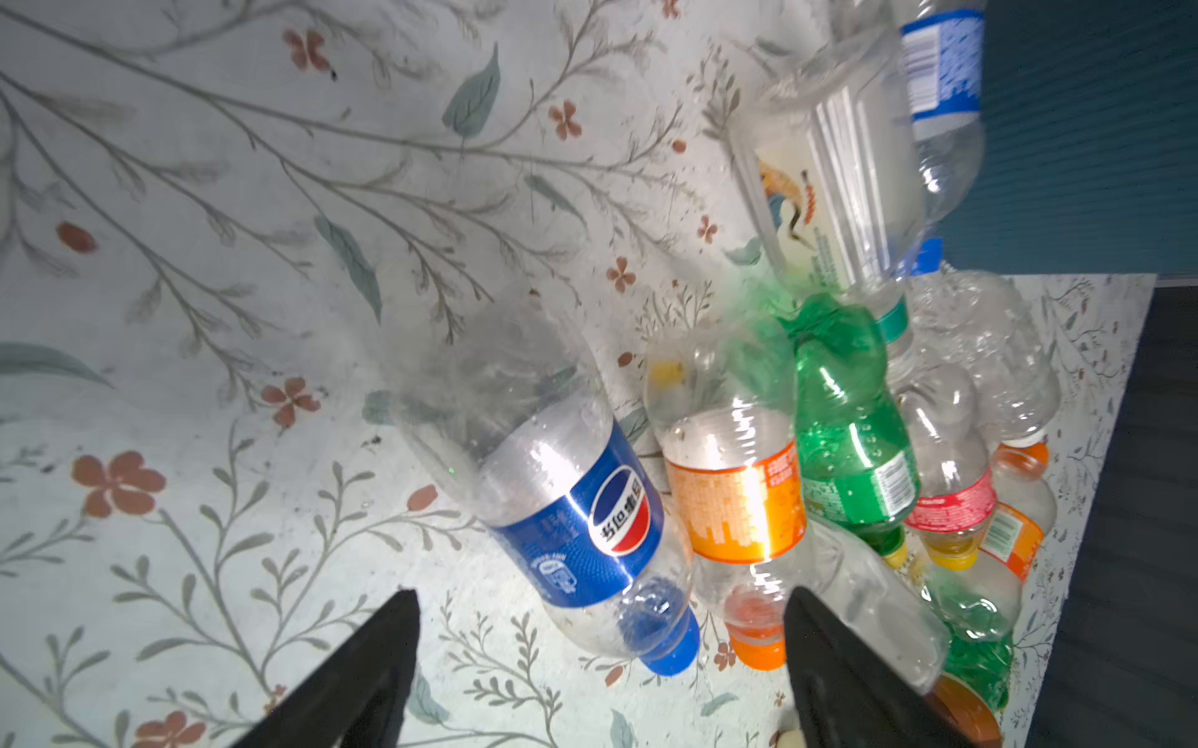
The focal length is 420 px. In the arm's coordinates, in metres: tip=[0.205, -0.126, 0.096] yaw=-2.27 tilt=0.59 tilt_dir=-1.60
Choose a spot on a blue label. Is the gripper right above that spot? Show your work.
Blue label: at (584, 546)
Spot straight below the gripper: (539, 542)
Gap right in the image: about 0.013 m
Gap up in the image: about -0.003 m
Image right, in the arm's axes = (cos(yaw), sin(yaw)) = (cos(-2.27), sin(-2.27)) = (-0.644, -0.765)
Image up, in the arm's axes = (-sin(yaw), cos(yaw)) = (0.765, -0.644)
Move = gap right * image right + gap up * image up = 0.013 * (-0.644, -0.765) + (-0.003) * (0.765, -0.644) = (-0.011, -0.008) m
Goal = tip + move = (0.205, -0.126) + (-0.011, -0.008) = (0.194, -0.134) m
Length of the move = sqrt((-0.011)^2 + (-0.008)^2) = 0.014 m
Lined up (within 0.02 m)? 0.014 < 0.02, so yes
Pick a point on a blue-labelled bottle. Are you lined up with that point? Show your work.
Blue-labelled bottle: at (576, 489)
Spot straight below the gripper: (539, 542)
Gap right in the image: about 0.010 m
Gap up in the image: about 0.015 m
Image right, in the arm's axes = (cos(yaw), sin(yaw)) = (cos(-2.27), sin(-2.27)) = (-0.644, -0.765)
Image up, in the arm's axes = (-sin(yaw), cos(yaw)) = (0.765, -0.644)
Move = gap right * image right + gap up * image up = 0.010 * (-0.644, -0.765) + 0.015 * (0.765, -0.644) = (0.005, -0.017) m
Goal = tip + move = (0.205, -0.126) + (0.005, -0.017) = (0.210, -0.143) m
Length of the move = sqrt(0.005^2 + (-0.017)^2) = 0.018 m
Lined up (within 0.02 m)? 0.018 < 0.02, so yes
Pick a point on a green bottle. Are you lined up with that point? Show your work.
Green bottle: at (858, 474)
Spot straight below the gripper: (539, 542)
Gap right in the image: about 0.160 m
Gap up in the image: about -0.007 m (as if seen from straight overhead; perspective puts the point's pixel above the landing spot)
Image right, in the arm's axes = (cos(yaw), sin(yaw)) = (cos(-2.27), sin(-2.27)) = (-0.644, -0.765)
Image up, in the arm's axes = (-sin(yaw), cos(yaw)) = (0.765, -0.644)
Move = gap right * image right + gap up * image up = 0.160 * (-0.644, -0.765) + (-0.007) * (0.765, -0.644) = (-0.108, -0.118) m
Goal = tip + move = (0.205, -0.126) + (-0.108, -0.118) = (0.097, -0.244) m
Length of the move = sqrt((-0.108)^2 + (-0.118)^2) = 0.160 m
Lined up (within 0.02 m)? 0.160 >= 0.02, so no
